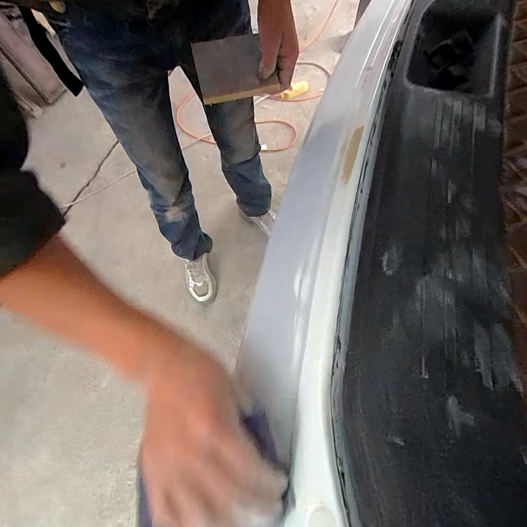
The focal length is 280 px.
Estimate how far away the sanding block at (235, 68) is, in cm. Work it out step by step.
Opposite edges: (199, 84), (276, 70)
True size: about 11.9 cm
Apparent size = sqrt((276 - 199)^2 + (84 - 70)^2) = 78 px
Depth = focal length * true size / apparent size = 280 * 11.9 / 78 = 42.7 cm
